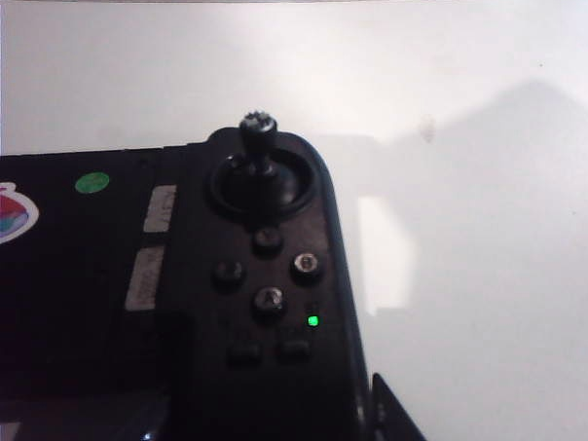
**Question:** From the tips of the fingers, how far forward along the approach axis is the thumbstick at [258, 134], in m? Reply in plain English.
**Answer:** Counting only the direction the gripper points, the thumbstick at [258, 134] is ahead of the jaw tips by 0.038 m.

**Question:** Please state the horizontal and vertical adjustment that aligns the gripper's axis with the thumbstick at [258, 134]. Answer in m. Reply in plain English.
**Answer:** In gripper coordinates, pointing the fingers straight at the thumbstick at [258, 134] calls for a shift of 0.006 m left and 0.040 m up.

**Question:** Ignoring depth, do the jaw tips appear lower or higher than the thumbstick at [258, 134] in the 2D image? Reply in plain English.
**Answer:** In the 2D image, the jaw tips appear lower than the thumbstick at [258, 134].

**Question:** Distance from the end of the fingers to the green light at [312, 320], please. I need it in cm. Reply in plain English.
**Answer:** The distance from the fingertips to the green light at [312, 320] is 1.7 cm.

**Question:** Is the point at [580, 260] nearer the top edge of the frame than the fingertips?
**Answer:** Yes.

